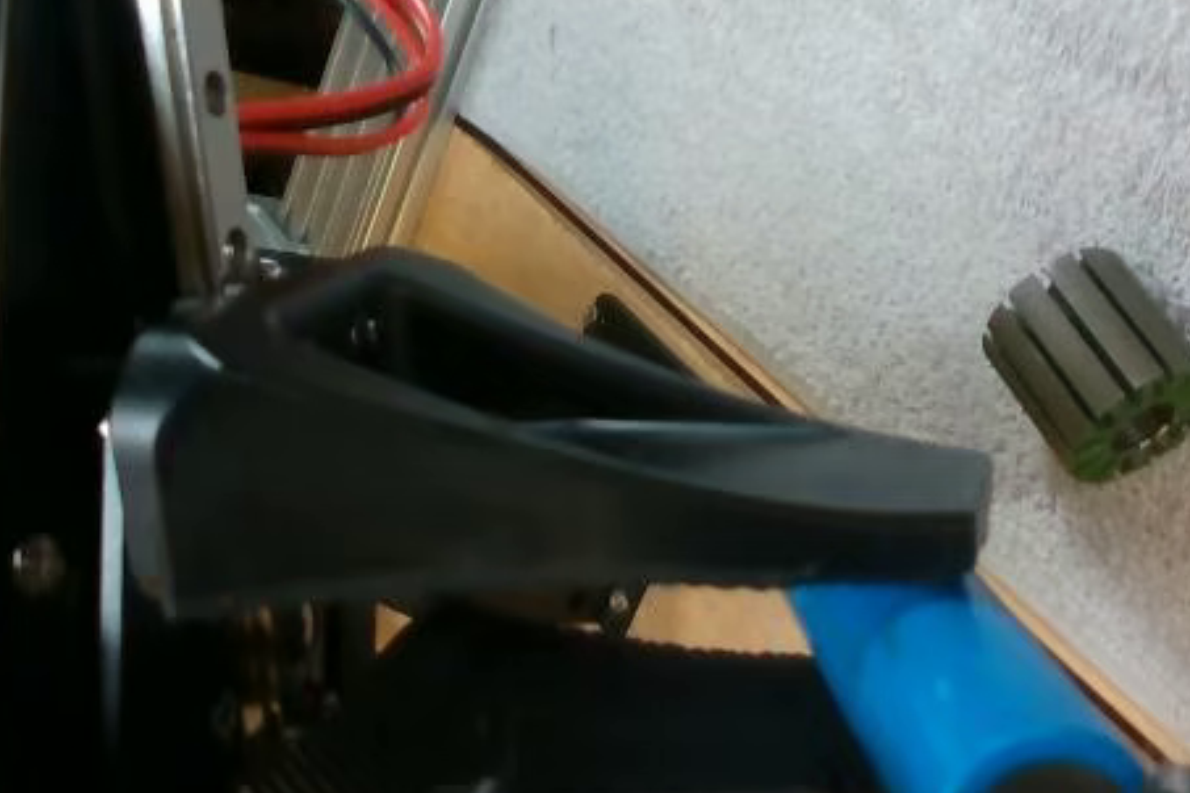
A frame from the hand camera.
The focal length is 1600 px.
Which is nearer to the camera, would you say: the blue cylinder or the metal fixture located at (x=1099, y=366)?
the blue cylinder
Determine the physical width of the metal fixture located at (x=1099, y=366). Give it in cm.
3.9cm
